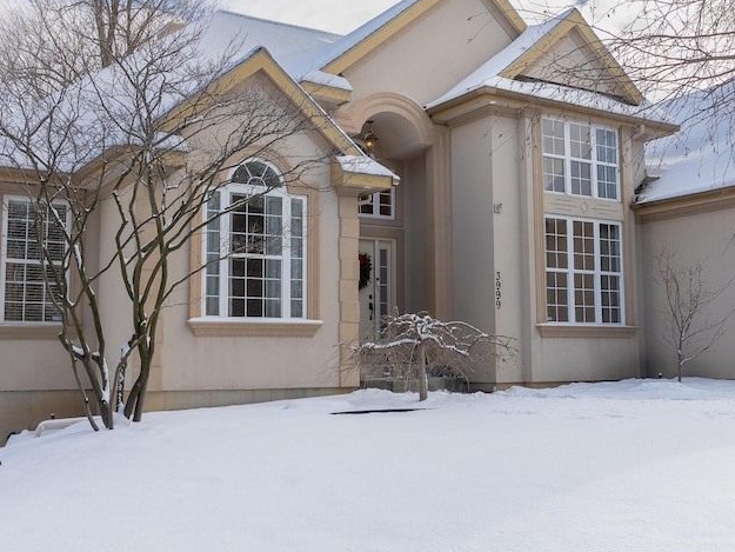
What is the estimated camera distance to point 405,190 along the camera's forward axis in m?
17.1

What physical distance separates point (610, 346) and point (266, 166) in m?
7.22

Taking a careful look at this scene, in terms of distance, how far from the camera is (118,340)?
12546mm

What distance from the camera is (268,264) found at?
12807 millimetres

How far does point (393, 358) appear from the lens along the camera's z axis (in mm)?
11797

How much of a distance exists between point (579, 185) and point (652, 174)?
7.22 feet

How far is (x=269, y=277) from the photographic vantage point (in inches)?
504

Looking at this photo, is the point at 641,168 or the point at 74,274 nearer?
the point at 74,274

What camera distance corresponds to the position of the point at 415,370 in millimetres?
12356

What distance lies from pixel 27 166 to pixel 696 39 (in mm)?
10267

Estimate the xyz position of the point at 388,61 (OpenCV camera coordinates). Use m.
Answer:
(0.38, -3.80, 15.91)

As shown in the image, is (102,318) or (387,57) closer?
(102,318)

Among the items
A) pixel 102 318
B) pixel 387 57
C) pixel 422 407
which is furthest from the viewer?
pixel 387 57

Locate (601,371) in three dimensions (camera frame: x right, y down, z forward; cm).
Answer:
(419, 171, 1574)

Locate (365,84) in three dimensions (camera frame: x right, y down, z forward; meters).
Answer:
(-0.03, -3.34, 15.62)

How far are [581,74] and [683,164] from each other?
12.7 meters

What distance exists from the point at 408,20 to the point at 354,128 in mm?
2420

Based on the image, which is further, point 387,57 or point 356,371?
point 387,57

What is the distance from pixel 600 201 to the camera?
1620 centimetres

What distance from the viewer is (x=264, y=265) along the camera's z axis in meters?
12.8

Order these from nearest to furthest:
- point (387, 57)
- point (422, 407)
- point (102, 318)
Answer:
point (422, 407) < point (102, 318) < point (387, 57)

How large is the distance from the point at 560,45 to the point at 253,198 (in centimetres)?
814

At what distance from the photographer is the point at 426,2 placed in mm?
16266
